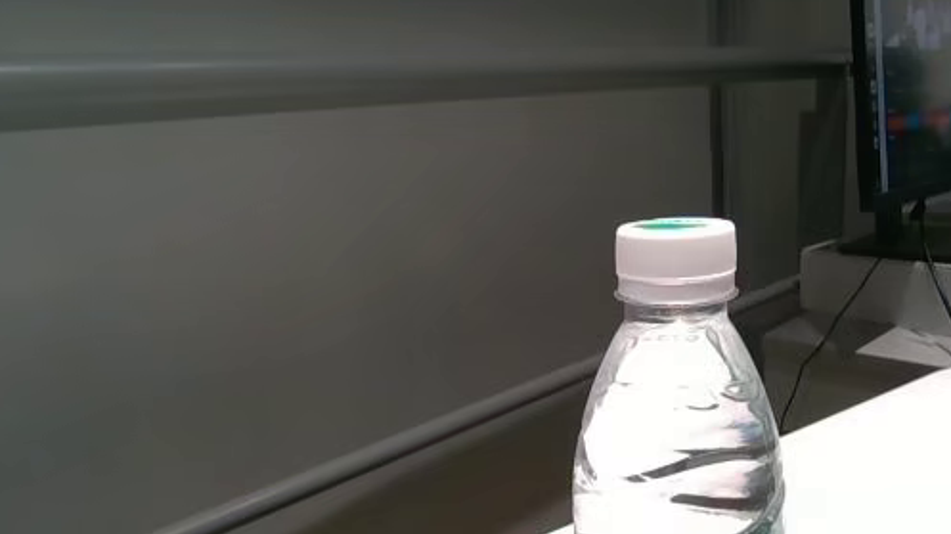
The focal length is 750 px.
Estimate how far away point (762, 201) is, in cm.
147.5
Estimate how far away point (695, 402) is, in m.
0.188
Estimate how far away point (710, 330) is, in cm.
19.5
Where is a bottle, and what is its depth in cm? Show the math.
Location: (680, 475)
Opposite edges: (575, 475), (781, 475)
Size in the image = 781 - 575 = 206 px
True size ≈ 5.6 cm
Distance = focal length × true size / size in the image = 750 × 5.6 / 206 = 20.4 cm
